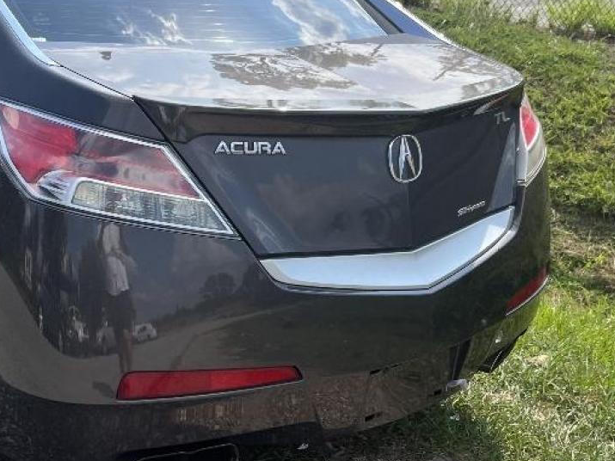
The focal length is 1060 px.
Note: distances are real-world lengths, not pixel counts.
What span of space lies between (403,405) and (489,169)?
690 mm

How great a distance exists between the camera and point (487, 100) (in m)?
2.93

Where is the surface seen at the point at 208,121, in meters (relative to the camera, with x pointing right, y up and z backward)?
(-0.23, 0.25, -2.45)

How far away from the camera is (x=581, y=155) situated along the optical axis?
6591mm

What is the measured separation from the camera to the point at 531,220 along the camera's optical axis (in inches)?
122

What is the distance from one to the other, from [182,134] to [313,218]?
0.37 meters

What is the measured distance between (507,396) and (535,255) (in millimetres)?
857

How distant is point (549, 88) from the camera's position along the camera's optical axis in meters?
7.43

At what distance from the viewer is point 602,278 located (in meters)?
5.67

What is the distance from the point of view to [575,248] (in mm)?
5932

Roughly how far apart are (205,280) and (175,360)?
0.65 ft

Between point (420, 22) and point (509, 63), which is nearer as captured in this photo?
point (420, 22)

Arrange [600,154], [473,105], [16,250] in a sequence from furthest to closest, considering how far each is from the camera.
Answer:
[600,154], [473,105], [16,250]

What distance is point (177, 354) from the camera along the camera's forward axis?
2422 millimetres

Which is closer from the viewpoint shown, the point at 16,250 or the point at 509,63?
the point at 16,250

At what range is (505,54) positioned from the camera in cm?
803

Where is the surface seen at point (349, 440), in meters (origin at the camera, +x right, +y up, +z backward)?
(0.14, -0.69, -3.43)

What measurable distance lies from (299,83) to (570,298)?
3.15 meters

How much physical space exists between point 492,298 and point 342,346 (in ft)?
1.78

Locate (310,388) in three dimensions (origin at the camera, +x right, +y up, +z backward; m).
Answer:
(0.01, -0.39, -2.59)

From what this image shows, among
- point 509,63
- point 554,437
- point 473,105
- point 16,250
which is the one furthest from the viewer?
point 509,63

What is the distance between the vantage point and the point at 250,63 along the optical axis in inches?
110

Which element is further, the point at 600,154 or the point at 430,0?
the point at 430,0
